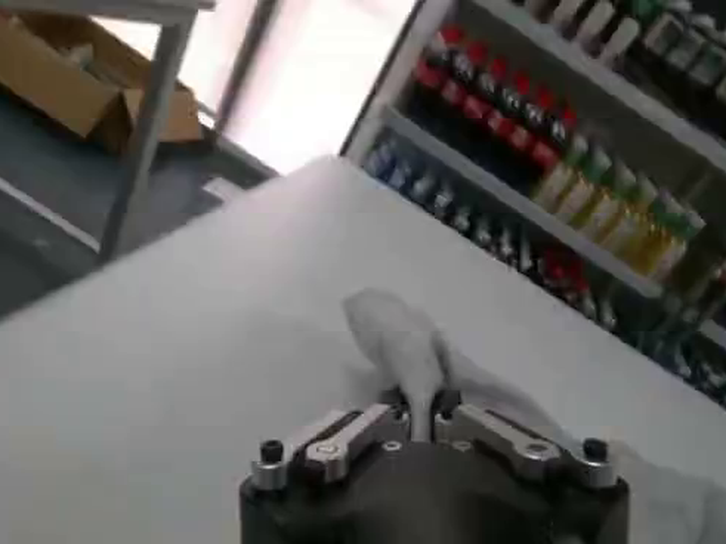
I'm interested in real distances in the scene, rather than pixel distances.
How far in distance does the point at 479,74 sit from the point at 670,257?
0.688 meters

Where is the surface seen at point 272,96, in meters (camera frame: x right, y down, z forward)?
(-0.361, -0.707, 1.997)

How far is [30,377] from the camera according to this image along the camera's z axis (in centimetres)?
20.3

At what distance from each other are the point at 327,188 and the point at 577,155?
94.6 centimetres

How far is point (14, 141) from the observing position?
1542 mm

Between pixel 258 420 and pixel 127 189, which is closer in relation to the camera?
pixel 258 420

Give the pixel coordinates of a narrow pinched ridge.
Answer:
(410,357)

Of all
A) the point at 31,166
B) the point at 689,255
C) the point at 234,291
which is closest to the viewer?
the point at 234,291

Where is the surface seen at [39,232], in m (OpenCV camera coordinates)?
(-0.815, -0.099, 1.269)

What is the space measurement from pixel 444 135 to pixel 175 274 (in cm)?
108.9

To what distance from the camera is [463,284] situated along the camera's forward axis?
19.05 inches

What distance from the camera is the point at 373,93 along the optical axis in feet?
3.889

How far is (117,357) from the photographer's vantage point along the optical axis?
0.230 m

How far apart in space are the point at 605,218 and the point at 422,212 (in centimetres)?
86.8

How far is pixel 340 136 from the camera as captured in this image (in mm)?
1982

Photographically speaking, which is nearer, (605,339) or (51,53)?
(605,339)

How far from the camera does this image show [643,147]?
4.705 feet

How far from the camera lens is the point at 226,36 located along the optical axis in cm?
197.9
